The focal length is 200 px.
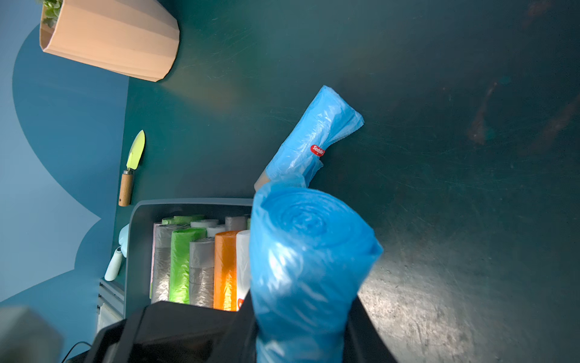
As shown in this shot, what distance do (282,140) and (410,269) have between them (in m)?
0.212

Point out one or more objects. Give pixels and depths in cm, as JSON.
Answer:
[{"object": "pot", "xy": [109, 38], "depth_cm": 37.8}]

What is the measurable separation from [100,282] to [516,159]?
911 millimetres

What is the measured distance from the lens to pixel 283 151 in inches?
10.05

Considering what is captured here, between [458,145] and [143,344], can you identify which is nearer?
[143,344]

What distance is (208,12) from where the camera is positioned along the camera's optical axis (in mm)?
424

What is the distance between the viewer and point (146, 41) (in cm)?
41.9

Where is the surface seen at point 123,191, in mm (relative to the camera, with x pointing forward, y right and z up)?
(529, -432, -45)

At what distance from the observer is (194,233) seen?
0.280 m

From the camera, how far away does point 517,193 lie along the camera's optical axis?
172 mm

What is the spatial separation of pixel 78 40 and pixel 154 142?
210 mm

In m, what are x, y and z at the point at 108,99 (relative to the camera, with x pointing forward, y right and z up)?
(0.586, -0.522, 0.197)

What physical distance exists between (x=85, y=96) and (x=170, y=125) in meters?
0.305

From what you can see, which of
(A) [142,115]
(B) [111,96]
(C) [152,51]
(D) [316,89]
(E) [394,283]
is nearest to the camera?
(E) [394,283]

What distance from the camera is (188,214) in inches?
14.61

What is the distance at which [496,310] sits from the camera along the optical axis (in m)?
0.173

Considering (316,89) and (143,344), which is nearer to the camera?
(143,344)

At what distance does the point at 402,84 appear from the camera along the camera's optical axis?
8.83 inches
